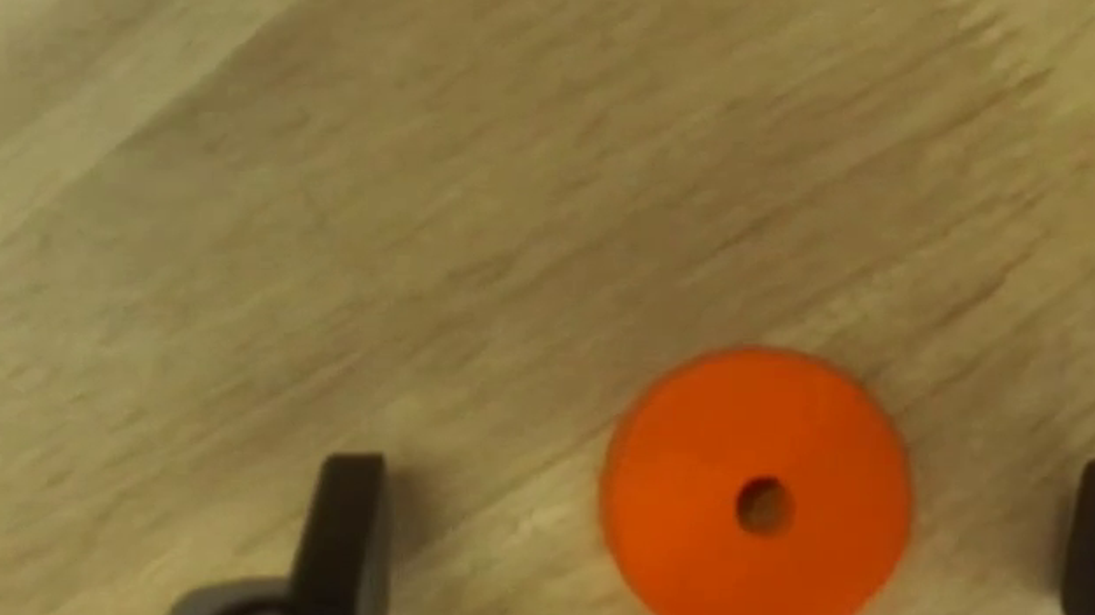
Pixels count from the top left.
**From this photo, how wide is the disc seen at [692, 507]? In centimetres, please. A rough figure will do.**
4 cm.

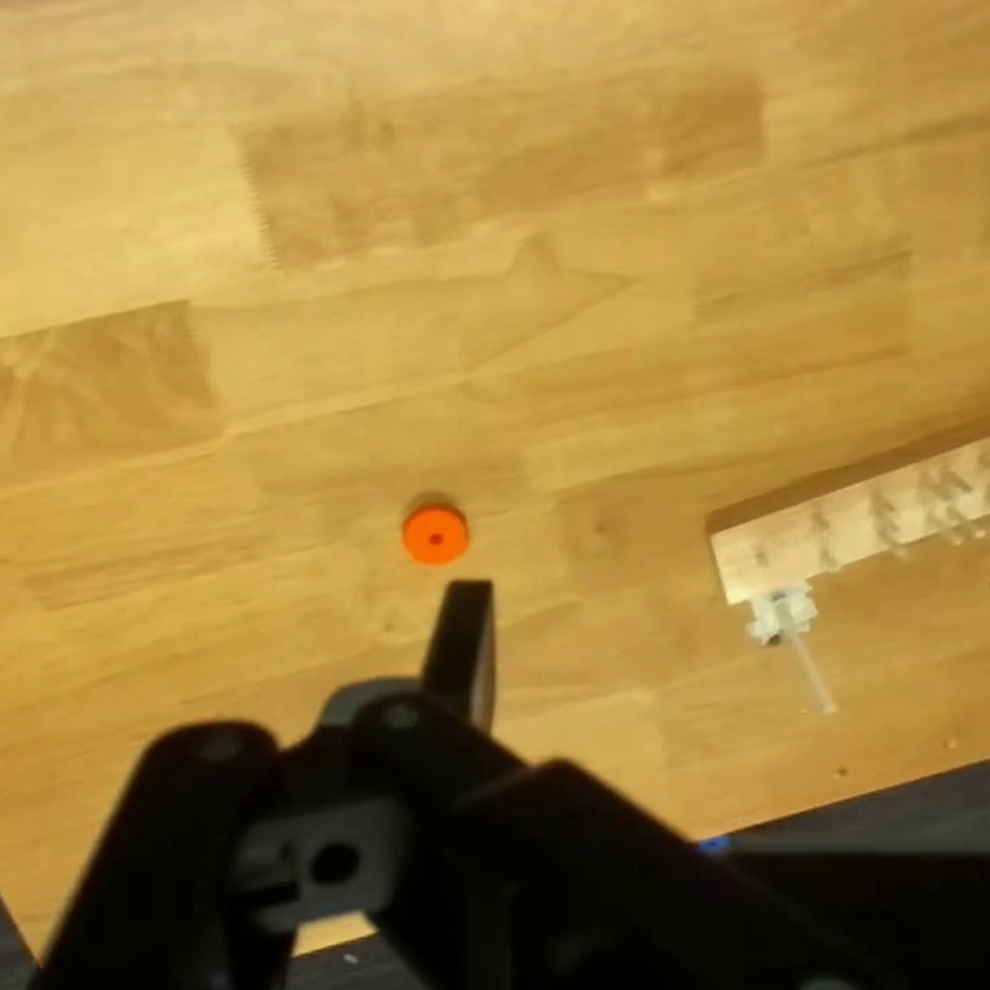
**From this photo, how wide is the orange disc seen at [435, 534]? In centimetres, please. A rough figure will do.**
4 cm.

